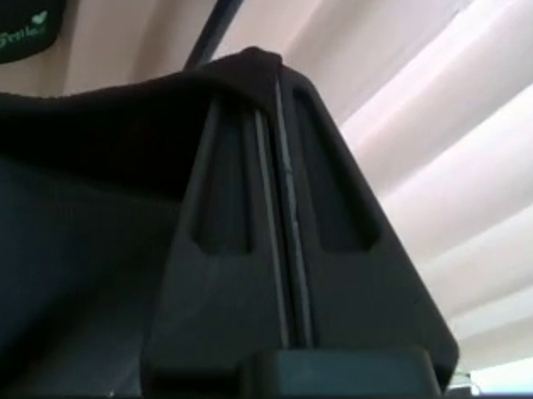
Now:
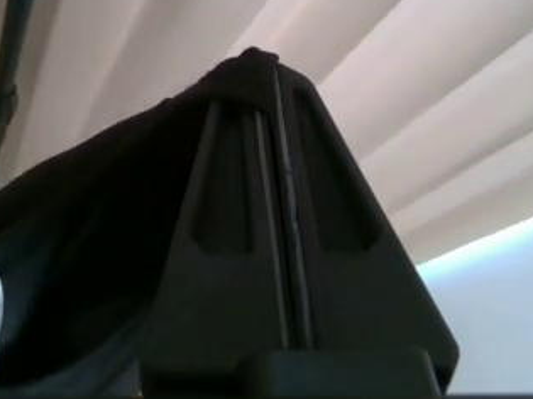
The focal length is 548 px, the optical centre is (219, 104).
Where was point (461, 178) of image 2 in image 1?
out of view
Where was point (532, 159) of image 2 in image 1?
out of view
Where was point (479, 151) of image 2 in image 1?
out of view
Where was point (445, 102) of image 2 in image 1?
out of view
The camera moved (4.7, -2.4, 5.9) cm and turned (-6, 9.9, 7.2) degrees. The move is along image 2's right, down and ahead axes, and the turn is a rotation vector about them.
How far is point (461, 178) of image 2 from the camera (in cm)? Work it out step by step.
Match in image 1: out of view, so can't triangulate
Estimated depth: about 97.6 cm
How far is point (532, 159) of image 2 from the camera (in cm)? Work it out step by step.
Match in image 1: out of view, so can't triangulate
Estimated depth: about 89.9 cm
